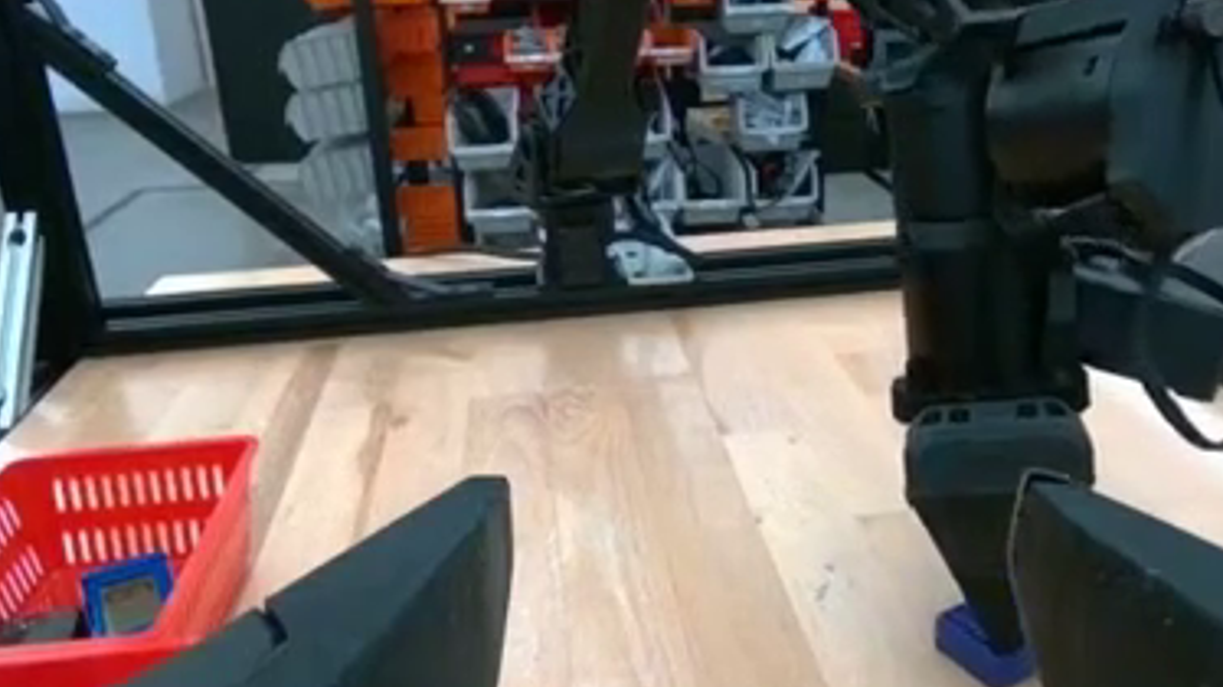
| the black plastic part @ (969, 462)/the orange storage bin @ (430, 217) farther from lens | the orange storage bin |
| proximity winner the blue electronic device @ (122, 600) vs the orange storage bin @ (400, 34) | the blue electronic device |
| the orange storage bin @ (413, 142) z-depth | 2636 millimeters |
